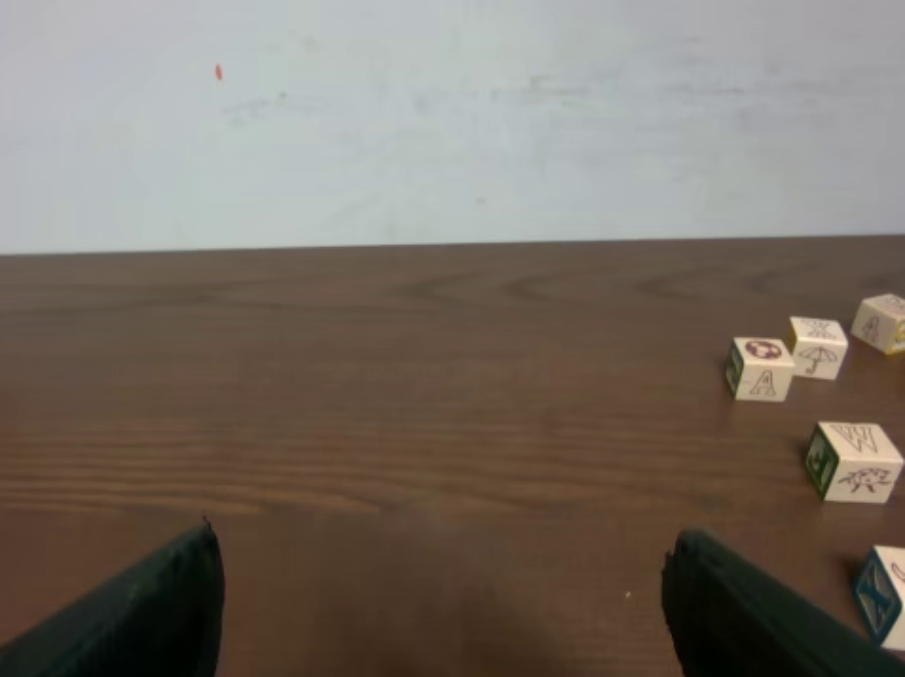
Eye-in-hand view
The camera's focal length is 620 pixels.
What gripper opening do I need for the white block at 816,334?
Approx. 33 mm.
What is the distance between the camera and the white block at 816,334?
Approx. 393 mm.
